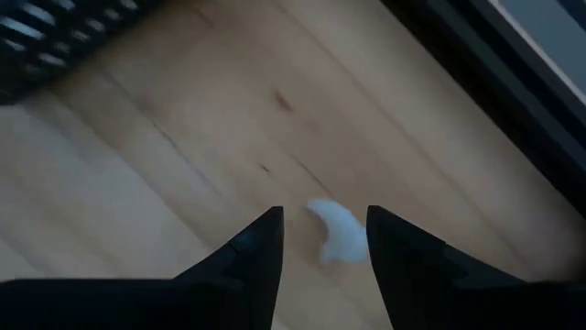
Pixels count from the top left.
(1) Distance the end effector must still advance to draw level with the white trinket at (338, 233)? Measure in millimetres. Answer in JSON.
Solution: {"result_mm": 17}
